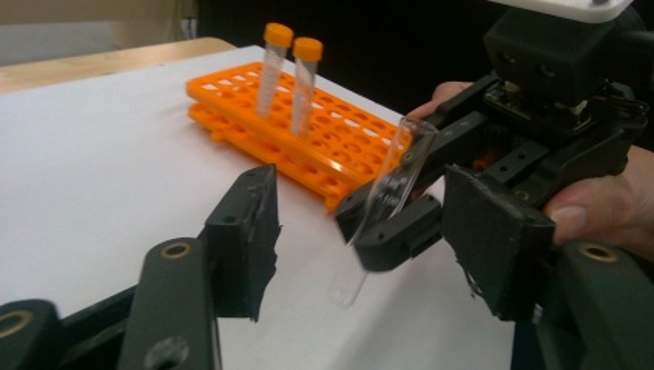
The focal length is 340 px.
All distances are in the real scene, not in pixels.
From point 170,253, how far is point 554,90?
158mm

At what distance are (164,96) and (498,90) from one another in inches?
14.15

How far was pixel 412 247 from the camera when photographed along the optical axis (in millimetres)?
140

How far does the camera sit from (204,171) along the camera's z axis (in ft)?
1.016

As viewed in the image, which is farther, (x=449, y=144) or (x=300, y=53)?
(x=300, y=53)

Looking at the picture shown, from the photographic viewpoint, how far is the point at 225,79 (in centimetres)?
36.1

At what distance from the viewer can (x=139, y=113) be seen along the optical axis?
354mm

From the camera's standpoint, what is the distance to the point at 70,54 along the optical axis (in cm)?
172.6

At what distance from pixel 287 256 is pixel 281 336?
0.063 m

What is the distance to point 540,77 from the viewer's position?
0.468 ft

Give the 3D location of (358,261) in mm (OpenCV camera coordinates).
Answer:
(13, 32, 141)

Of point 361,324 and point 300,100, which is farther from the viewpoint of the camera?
point 300,100

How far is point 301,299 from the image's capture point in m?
0.233

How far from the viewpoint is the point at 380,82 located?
1.139 m

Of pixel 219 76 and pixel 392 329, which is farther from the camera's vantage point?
pixel 219 76

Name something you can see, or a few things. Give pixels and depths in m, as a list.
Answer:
- white table sheet [99, 176]: 0.273 m
- flat orange plastic tube rack [324, 139]: 0.311 m

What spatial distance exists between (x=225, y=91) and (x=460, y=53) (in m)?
0.843

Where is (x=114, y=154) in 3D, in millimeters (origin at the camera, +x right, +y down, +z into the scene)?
(-189, -27, 297)
